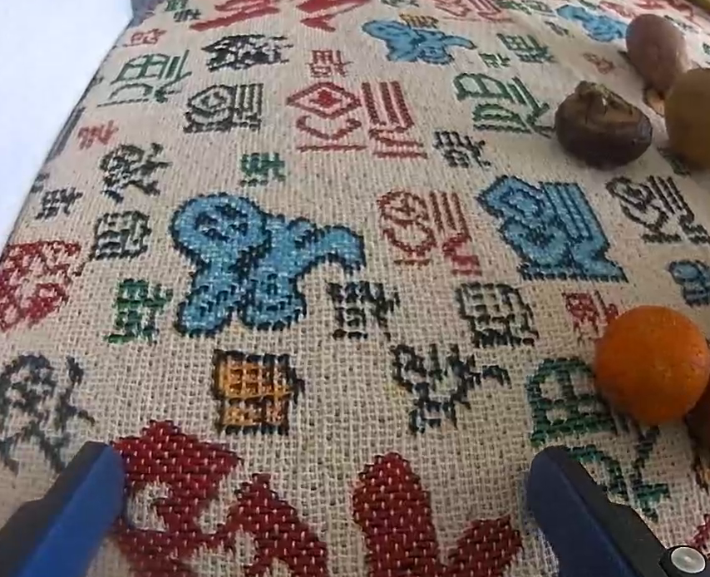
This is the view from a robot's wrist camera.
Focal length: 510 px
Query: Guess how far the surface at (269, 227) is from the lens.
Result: 16.0 cm.
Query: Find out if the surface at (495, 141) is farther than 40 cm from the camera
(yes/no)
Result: No.
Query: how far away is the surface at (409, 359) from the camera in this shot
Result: 13.2 cm.
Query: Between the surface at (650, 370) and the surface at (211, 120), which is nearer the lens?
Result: The surface at (650, 370).
